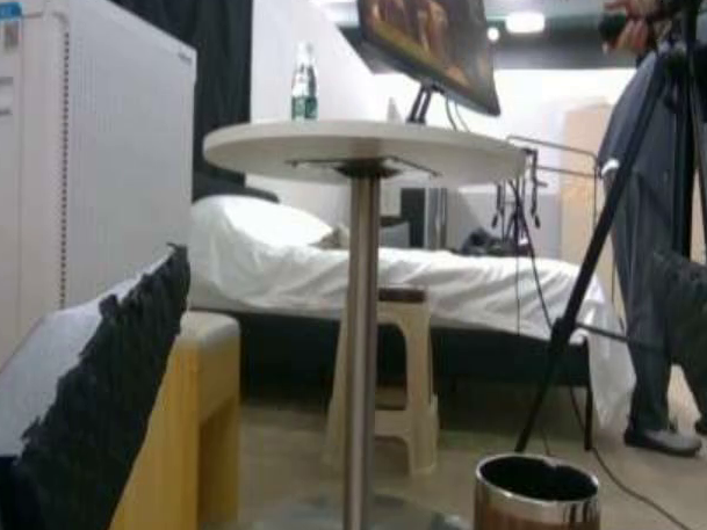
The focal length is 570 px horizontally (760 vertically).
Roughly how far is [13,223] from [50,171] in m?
0.137

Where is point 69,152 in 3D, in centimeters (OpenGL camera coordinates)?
(-64.3, 19.2, -130.3)

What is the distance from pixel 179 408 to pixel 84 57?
667 mm

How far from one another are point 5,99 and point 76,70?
15.8 cm

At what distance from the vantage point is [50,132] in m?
1.263

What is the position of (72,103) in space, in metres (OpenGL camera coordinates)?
(-0.635, 0.275, -1.302)

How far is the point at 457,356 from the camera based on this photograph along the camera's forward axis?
2418 mm

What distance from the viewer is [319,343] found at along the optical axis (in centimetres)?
237.2

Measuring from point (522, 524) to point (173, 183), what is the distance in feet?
3.845

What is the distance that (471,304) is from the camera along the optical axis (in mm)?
2389

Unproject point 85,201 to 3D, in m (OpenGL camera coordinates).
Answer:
(-0.629, 0.112, -1.350)

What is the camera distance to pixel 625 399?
2228mm

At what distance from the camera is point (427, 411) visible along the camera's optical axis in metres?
1.917

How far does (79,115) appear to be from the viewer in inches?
52.10

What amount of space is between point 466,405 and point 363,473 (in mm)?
1389

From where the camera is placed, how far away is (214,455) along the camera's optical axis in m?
1.429

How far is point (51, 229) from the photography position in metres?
1.274
